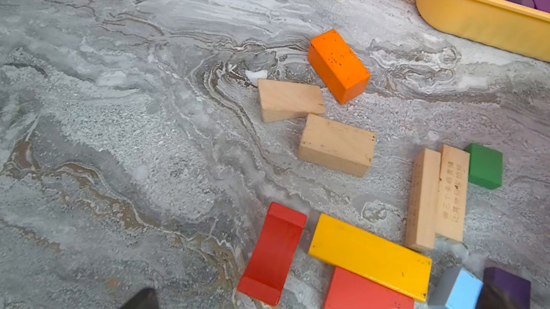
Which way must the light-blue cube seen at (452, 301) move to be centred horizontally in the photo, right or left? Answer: left
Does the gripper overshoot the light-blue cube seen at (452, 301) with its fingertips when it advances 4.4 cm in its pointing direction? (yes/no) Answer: No.
